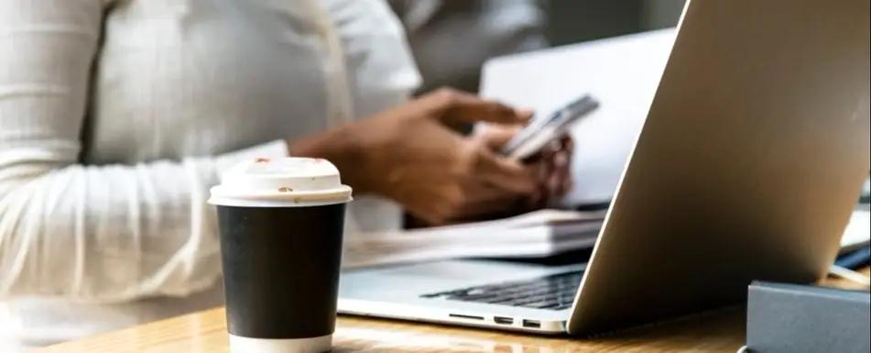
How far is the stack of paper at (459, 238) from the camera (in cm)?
164.3
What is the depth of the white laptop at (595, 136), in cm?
206.0
